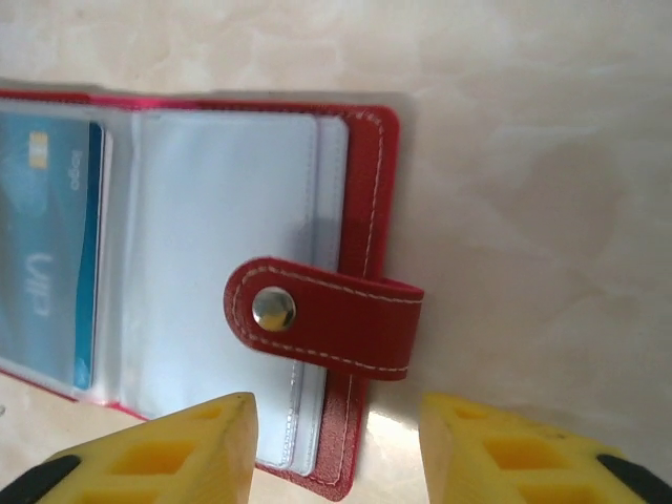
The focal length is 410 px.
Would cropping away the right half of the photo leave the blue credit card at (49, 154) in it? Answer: Yes.
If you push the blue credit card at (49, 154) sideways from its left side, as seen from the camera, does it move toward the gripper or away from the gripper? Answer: Toward the gripper.
